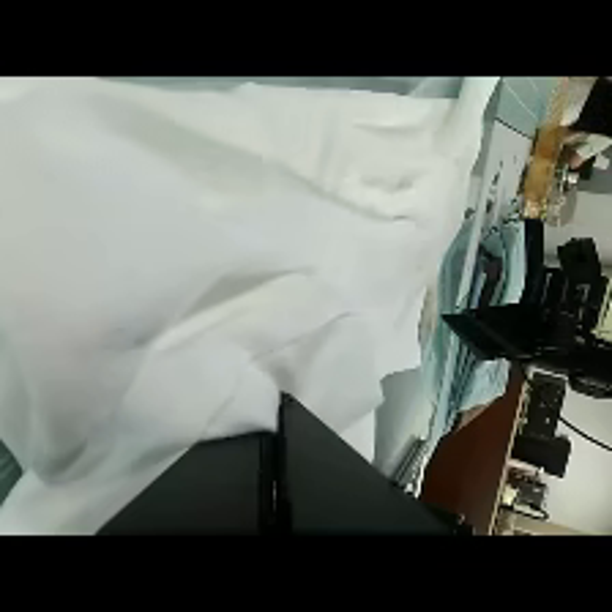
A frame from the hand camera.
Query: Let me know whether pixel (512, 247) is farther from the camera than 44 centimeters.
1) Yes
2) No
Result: 1
